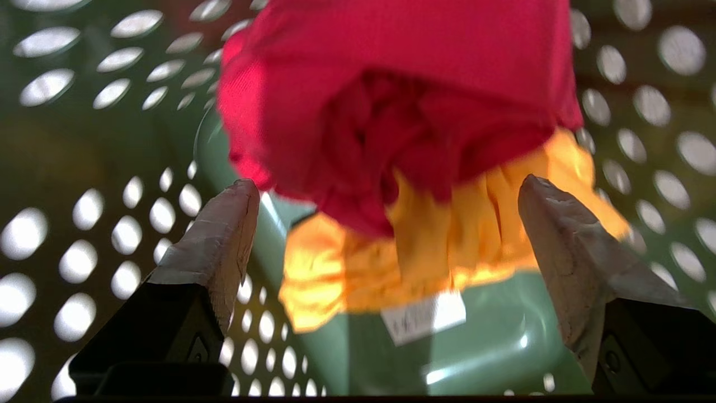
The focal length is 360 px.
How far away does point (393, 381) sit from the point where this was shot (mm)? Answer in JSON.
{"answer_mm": 345}
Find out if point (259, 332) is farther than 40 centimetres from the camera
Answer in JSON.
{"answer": false}
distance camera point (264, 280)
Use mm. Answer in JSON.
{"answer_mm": 305}
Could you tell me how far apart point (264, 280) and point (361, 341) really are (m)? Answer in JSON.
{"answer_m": 0.111}
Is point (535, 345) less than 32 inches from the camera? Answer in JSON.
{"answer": true}
